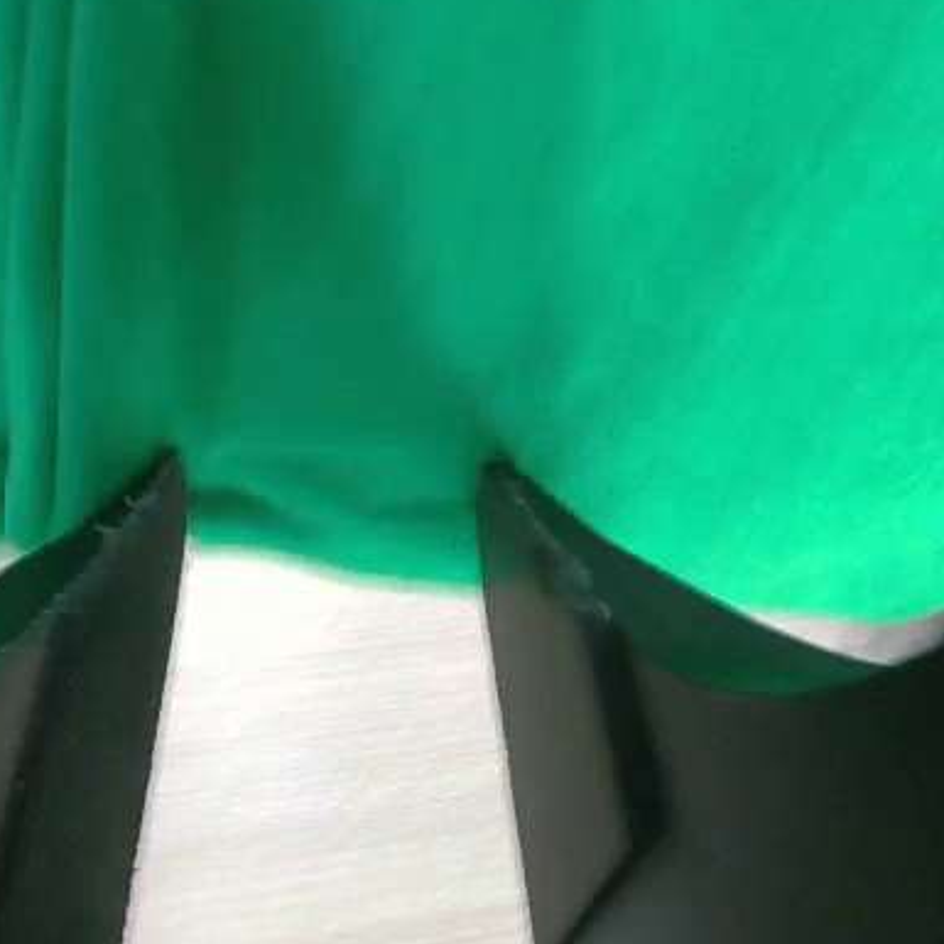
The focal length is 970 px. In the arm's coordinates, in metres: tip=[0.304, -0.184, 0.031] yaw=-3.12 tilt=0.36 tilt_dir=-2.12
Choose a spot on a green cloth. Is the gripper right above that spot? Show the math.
Green cloth: at (643, 136)
Spot straight below the gripper: (326, 442)
Offset right in the image ~ 0.048 m
Offset up in the image ~ 0.048 m
Image right, in the arm's axes = (cos(yaw), sin(yaw)) = (cos(-3.12), sin(-3.12)) = (-1.000, -0.022)
Image up, in the arm's axes = (-sin(yaw), cos(yaw)) = (0.022, -1.000)
Move = offset right * image right + offset up * image up = 0.048 * (-1.000, -0.022) + 0.048 * (0.022, -1.000) = (-0.047, -0.049) m
Goal = tip + move = (0.304, -0.184) + (-0.047, -0.049) = (0.257, -0.233) m
Distance to move = sqrt((-0.047)**2 + (-0.049)**2) = 0.068 m
Lined up (within 0.02 m)? 0.068 >= 0.02, so no
